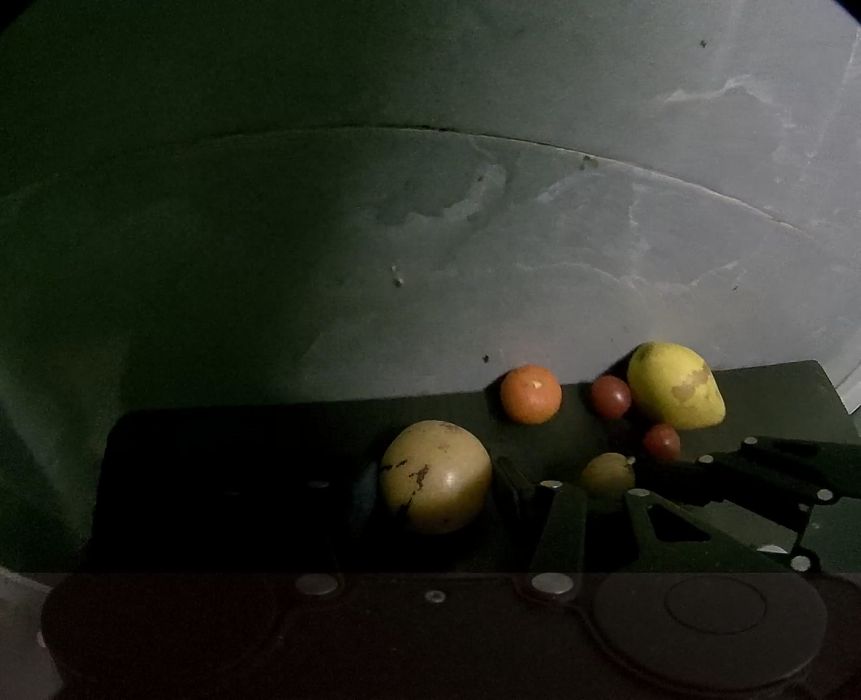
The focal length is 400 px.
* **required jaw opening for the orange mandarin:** 3.3 cm
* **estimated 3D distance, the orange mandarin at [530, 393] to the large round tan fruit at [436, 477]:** 8.2 cm
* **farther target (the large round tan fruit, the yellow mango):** The yellow mango
